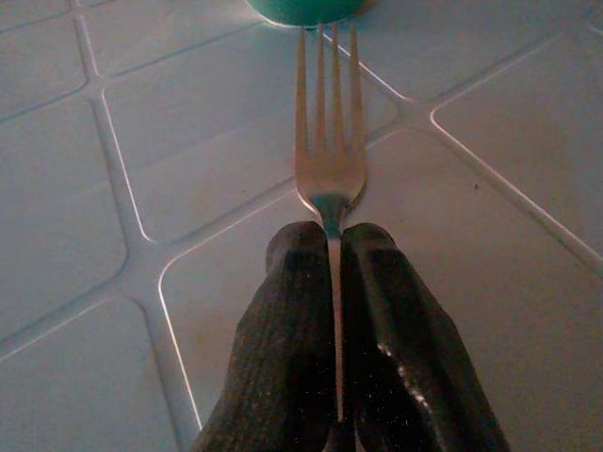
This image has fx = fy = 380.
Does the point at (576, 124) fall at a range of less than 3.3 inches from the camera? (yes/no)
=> no
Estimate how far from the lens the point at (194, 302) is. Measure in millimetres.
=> 107 millimetres
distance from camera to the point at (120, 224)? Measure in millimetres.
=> 125 millimetres
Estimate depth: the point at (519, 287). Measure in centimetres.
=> 10.4 centimetres
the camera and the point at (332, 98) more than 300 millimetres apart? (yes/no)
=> no
